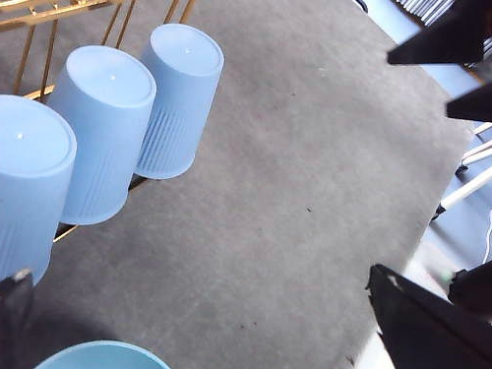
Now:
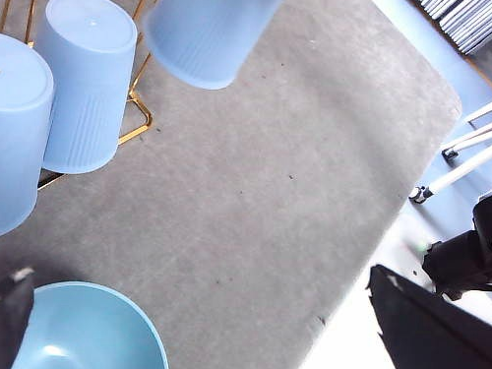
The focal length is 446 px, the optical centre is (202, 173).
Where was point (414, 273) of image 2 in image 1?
hidden
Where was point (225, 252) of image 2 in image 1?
[248, 294]
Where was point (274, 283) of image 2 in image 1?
[299, 324]
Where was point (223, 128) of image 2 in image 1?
[239, 163]
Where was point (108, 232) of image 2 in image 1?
[129, 280]
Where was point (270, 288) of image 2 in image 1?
[295, 330]
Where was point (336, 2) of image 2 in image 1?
[342, 28]
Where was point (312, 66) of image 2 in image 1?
[323, 94]
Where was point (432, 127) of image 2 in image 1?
[447, 149]
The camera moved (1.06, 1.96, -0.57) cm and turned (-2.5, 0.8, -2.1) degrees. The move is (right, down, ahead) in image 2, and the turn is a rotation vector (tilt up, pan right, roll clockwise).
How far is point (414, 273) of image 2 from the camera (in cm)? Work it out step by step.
In image 1: hidden, so can't triangulate
Estimated depth ≈ 53.1 cm
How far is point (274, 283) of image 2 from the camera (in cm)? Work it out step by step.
In image 1: (299, 324)
Lens distortion: small
Without the rotation = (299, 324) rotated by (2.5, -0.8, 2.1) degrees = (286, 305)
Parallax in y = 305 − 283 = 22 px
Pixels from centre = 305 − 173 = 132 px
Depth = (focal length × move down − pixels from centre × move ahead) / parallax = (446 × 1.96 − 132 × (-0.57)) / 22 = (874.16 − (-75.24)) / 22 = 949.4 / 22 = 43.2 cm
